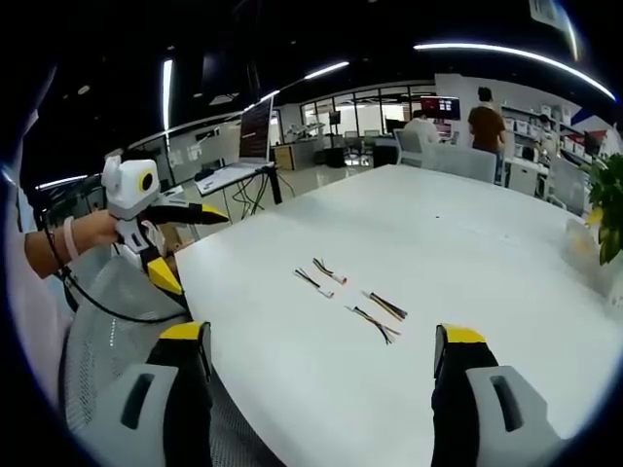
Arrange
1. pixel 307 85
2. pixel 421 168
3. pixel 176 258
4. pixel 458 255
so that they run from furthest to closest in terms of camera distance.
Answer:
pixel 307 85 → pixel 421 168 → pixel 176 258 → pixel 458 255

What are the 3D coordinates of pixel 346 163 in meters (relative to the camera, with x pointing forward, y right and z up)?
(4.796, 0.698, 1.789)

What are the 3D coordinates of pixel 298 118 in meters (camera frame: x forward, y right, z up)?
(5.430, -0.585, 3.575)

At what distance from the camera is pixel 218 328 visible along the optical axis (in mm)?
276

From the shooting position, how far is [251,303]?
1.062 ft

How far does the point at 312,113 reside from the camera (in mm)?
5267

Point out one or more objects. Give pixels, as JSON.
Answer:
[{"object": "black cable", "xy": [104, 308]}]

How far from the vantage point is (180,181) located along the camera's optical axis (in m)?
4.794

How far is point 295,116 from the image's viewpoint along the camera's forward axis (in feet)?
17.639

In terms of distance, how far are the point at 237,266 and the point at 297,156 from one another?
189.90 inches

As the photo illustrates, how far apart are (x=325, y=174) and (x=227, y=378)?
4.237m

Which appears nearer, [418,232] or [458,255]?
[458,255]

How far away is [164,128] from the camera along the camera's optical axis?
13.201 feet

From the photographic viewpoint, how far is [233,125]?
489.7 cm

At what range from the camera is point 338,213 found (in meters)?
0.600

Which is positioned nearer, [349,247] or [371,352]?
[371,352]

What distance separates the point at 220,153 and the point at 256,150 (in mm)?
5452

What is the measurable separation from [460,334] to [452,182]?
3.032ft
